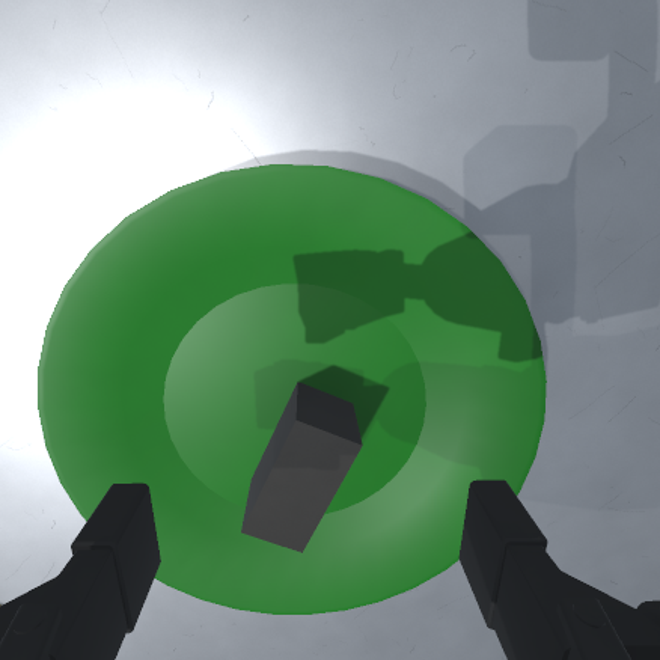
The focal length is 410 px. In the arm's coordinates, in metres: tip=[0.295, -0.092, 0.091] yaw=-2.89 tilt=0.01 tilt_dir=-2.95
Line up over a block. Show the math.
Block: pixel (302, 467)
Where the gripper would land: (308, 366)
Gap right in the image ~ -0.003 m
Gap up in the image ~ -0.031 m
Image right, in the arm's axes = (cos(yaw), sin(yaw)) = (cos(-2.89), sin(-2.89)) = (-0.969, -0.249)
Image up, in the arm's axes = (-sin(yaw), cos(yaw)) = (0.249, -0.969)
Move = gap right * image right + gap up * image up = -0.003 * (-0.969, -0.249) + (-0.031) * (0.249, -0.969) = (-0.005, 0.031) m
New position = tip + move = (0.295, -0.092) + (-0.005, 0.031) = (0.290, -0.061) m
Distance to move = sqrt((-0.005)**2 + 0.031**2) = 0.031 m
Lined up before the move (within 0.02 m)? 0.031 >= 0.02, so no
